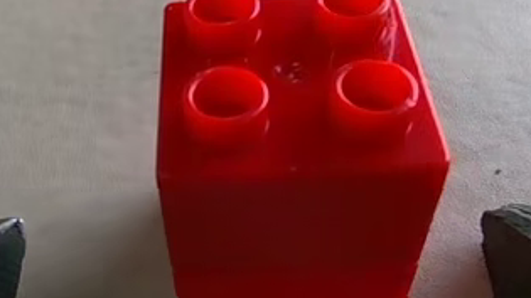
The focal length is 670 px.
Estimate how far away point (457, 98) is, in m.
0.126
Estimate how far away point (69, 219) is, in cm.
11.4
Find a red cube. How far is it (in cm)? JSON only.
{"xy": [299, 160], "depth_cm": 7.5}
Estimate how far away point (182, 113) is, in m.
0.080
